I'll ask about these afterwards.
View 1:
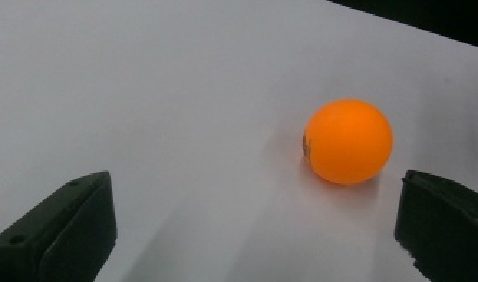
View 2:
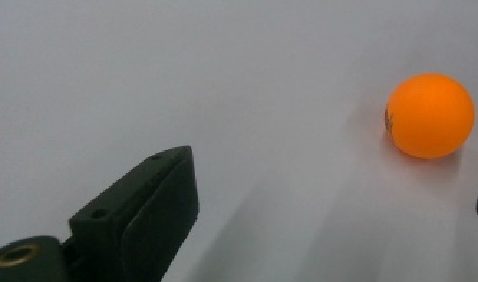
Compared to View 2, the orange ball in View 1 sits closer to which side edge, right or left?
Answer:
Left.
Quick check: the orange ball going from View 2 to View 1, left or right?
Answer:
Left.
